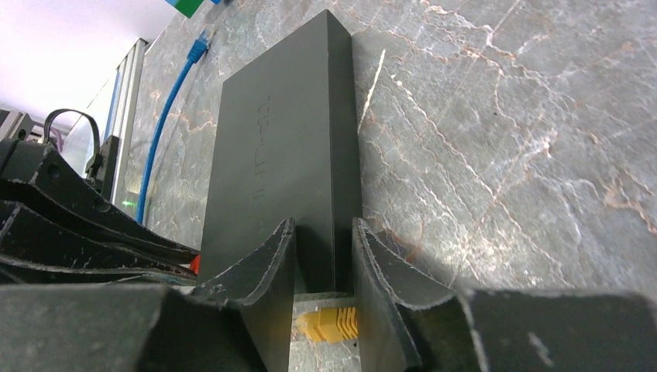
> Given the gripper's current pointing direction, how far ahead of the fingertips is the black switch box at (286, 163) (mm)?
~37mm
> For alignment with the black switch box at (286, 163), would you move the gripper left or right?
Left
